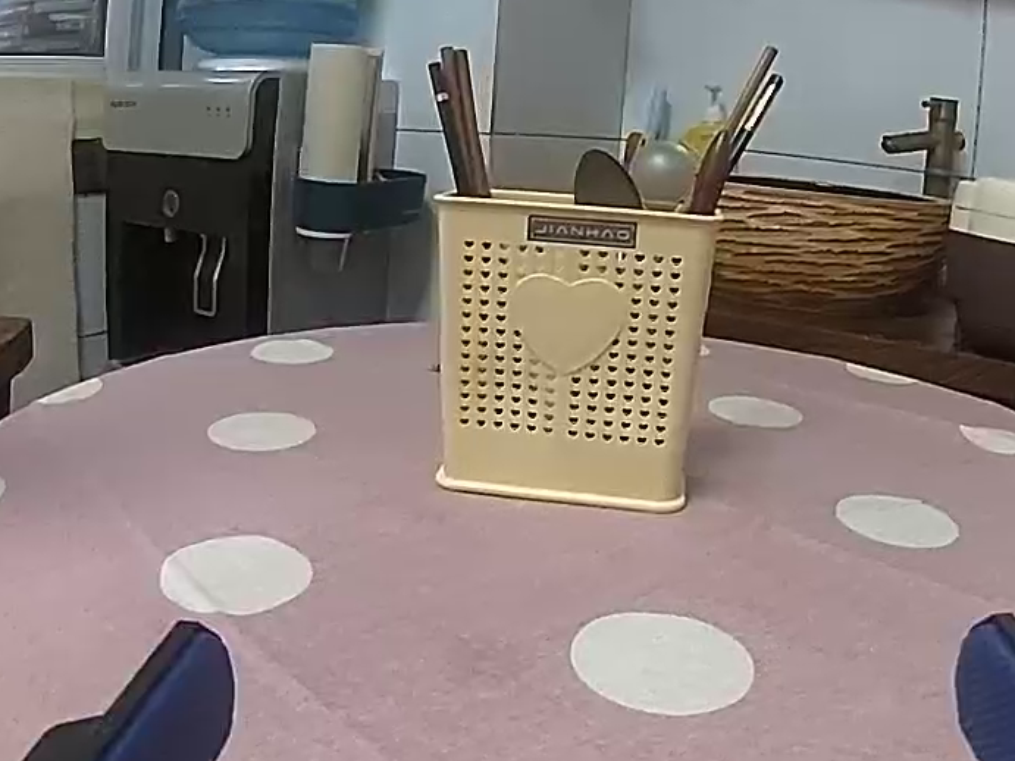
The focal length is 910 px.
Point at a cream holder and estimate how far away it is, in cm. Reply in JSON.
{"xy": [576, 359], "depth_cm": 45.8}
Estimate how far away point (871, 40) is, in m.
1.315
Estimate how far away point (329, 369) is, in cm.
69.4
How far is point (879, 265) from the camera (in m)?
1.015
